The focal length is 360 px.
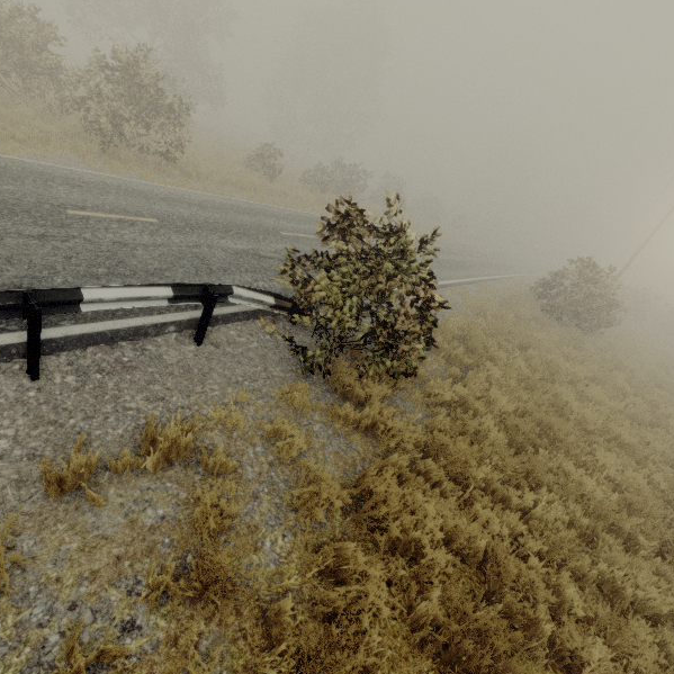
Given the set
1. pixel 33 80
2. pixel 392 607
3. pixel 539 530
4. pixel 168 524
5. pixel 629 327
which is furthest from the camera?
pixel 629 327

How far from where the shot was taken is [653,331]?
30.7 m

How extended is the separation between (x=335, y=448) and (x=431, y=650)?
2135 mm

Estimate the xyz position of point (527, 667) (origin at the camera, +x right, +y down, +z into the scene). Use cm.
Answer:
(178, 309, 340)

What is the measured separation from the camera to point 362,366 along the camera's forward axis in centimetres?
616

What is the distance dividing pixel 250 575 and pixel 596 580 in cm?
455

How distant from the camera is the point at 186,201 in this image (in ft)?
34.9

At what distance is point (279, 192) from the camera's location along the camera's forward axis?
19.1 metres

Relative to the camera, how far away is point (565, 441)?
256 inches

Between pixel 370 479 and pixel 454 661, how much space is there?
1.60 meters

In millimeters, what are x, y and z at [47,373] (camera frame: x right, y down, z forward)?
(-3096, 381, 3928)

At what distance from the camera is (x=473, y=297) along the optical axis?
1563 cm

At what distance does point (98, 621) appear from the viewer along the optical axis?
96.1 inches

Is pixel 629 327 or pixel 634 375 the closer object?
pixel 634 375

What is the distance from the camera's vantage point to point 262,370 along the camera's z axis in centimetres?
544

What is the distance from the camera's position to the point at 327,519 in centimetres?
379

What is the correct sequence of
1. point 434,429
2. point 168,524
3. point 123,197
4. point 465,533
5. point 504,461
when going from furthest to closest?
point 123,197 → point 434,429 → point 504,461 → point 465,533 → point 168,524

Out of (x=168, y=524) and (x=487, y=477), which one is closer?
(x=168, y=524)

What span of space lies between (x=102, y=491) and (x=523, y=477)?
5.93 meters

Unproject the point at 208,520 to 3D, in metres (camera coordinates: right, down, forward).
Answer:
(-1.01, 1.44, 2.89)

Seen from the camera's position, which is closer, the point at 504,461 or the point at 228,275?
the point at 504,461

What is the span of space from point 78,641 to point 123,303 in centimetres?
333
